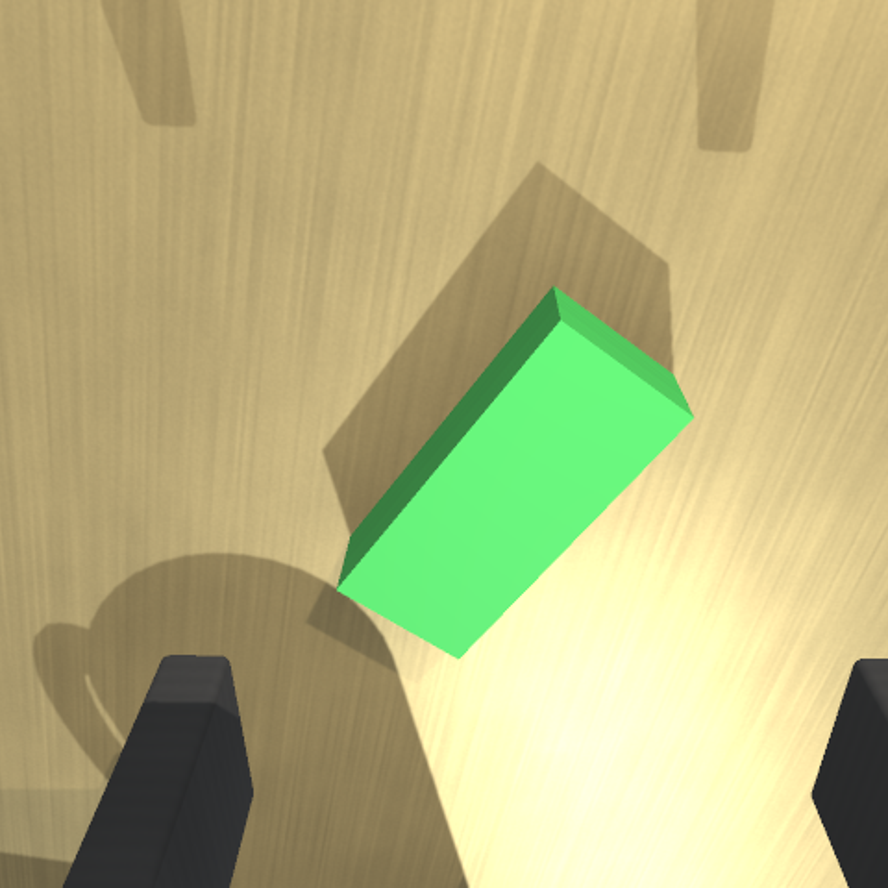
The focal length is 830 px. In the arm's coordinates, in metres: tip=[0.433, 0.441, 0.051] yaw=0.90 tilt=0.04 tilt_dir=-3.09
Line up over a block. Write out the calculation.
Block: at (513, 476)
Going straight down, the gripper lands at: (524, 526)
Gap right in the image ≈ -0.003 m
Gap up in the image ≈ 0.010 m
Image right, in the arm's axes = (cos(yaw), sin(yaw)) = (cos(0.90), sin(0.90)) = (0.622, 0.783)
Image up, in the arm's axes = (-sin(yaw), cos(yaw)) = (-0.783, 0.622)
Move = gap right × image right + gap up × image up = -0.003 × (0.622, 0.783) + 0.010 × (-0.783, 0.622) = (-0.010, 0.004) m
Goal = tip + move = (0.433, 0.441) + (-0.010, 0.004) = (0.423, 0.445) m
Length of the move = √((-0.010)² + 0.004²) = 0.011 m
Already lined up (within 0.02 m)? 0.011 < 0.02, so yes
